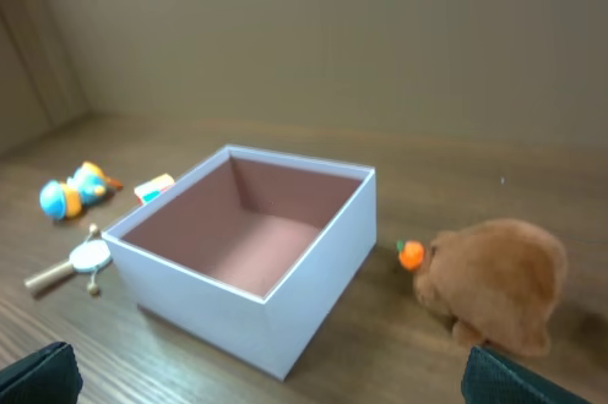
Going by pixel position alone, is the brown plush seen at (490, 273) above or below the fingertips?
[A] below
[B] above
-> B
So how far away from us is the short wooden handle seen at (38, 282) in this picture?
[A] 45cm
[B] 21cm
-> A
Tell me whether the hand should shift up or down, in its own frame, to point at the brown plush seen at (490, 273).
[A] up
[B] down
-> B
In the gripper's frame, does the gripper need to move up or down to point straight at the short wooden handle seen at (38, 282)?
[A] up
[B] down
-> B
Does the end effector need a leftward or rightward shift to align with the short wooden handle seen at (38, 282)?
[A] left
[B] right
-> A
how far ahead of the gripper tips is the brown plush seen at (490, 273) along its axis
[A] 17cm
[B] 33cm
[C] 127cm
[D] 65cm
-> A
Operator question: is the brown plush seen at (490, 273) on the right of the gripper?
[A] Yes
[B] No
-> A
